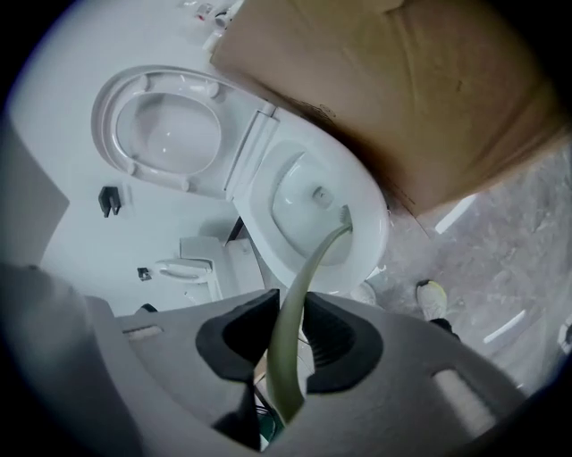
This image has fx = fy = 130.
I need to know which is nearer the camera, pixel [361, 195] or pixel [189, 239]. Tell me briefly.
Of pixel [361, 195] and pixel [189, 239], nearest the camera position is pixel [361, 195].
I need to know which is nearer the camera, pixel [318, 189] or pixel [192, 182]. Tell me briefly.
Of pixel [318, 189] and pixel [192, 182], nearest the camera position is pixel [192, 182].
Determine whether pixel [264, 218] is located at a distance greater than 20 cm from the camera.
yes
